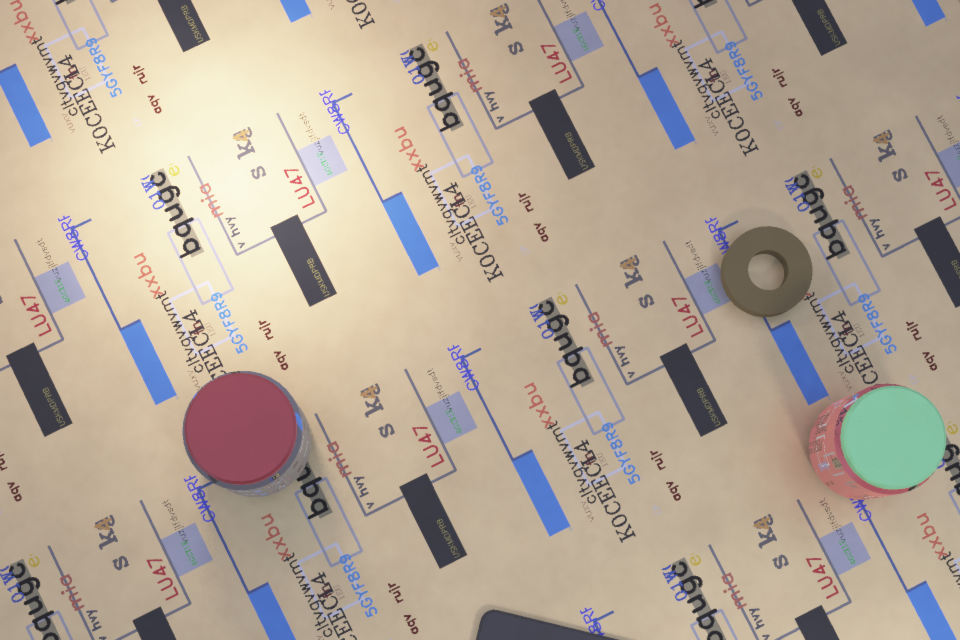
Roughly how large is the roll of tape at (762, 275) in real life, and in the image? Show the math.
Physical size ~ 7.3 cm
Edge pixels: (734, 304), (798, 239)
Size in the image = sqrt((798 - 734)**2 + (304 - 239)**2) = 91 px
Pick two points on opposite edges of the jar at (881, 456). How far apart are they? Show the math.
Physical size ~ 7.9 cm
Edge pixels: (860, 391), (894, 494)
Size in the image = sqrt((894 - 860)**2 + (494 - 391)**2) = 108 px
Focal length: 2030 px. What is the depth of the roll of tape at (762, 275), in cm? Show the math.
Distance from the camera = focal length * physical size / size in the image = 2030 * 7.3 / 91 = 162.8 cm
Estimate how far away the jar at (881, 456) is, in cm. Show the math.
Distance from the camera = focal length * physical size / size in the image = 2030 * 7.9 / 108 = 148.5 cm
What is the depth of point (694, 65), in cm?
163.7
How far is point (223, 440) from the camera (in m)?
1.44
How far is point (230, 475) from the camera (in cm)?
144.1
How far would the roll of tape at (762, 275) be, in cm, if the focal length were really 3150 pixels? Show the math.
Distance from the camera = focal length * physical size / size in the image = 3150 * 7.3 / 91 = 252.7 cm
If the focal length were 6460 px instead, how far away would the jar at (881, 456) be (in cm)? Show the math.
Distance from the camera = focal length * physical size / size in the image = 6460 * 7.9 / 108 = 472.5 cm
